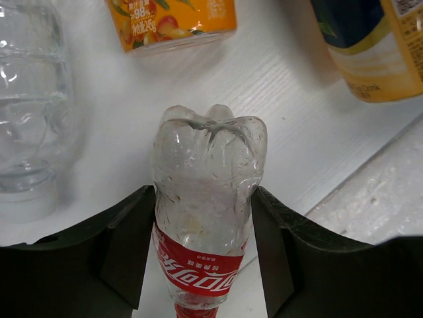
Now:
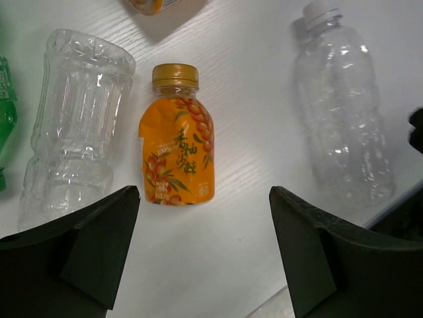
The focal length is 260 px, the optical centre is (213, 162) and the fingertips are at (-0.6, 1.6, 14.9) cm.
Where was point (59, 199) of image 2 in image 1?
out of view
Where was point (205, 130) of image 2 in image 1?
out of view
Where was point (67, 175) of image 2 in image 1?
out of view
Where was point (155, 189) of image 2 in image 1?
[130, 20]
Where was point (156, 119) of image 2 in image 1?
out of view
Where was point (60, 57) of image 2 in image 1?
out of view
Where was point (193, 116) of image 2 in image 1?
out of view
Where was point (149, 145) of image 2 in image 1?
out of view
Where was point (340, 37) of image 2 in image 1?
out of view
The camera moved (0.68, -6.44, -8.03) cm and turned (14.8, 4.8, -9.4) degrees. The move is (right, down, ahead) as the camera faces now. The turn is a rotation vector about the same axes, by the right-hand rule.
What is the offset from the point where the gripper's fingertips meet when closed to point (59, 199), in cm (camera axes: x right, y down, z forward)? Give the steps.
Same point in image 1: out of view, so can't triangulate
Estimated depth ≈ 19.2 cm
Right of the camera = (x - centre x) × depth / focal length = (59 - 213) × 19.2 / 260 = -11.4 cm
Down from the camera = (y - centre y) × depth / focal length = (199 - 162) × 19.2 / 260 = 2.7 cm
Offset = (right, down, depth) - fingertips = (-11.4, 2.7, 19.2) - (-0.6, 1.6, 14.9) = (-10.8, 1.1, 4.3) cm
If I closed now, would that point be between the fingertips? no
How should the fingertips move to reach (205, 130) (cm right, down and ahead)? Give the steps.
Same point in image 1: out of view, so can't triangulate
Estimated depth ≈ 21.1 cm
Right of the camera = (x - centre x) × depth / focal length = (205 - 213) × 21.1 / 260 = -0.6 cm
Down from the camera = (y - centre y) × depth / focal length = (130 - 162) × 21.1 / 260 = -2.6 cm
Offset = (right, down, depth) - fingertips = (-0.6, -2.6, 21.1) - (-0.6, 1.6, 14.9) = (0.0, -4.2, 6.2) cm
If I closed now, would that point be between the fingertips? no
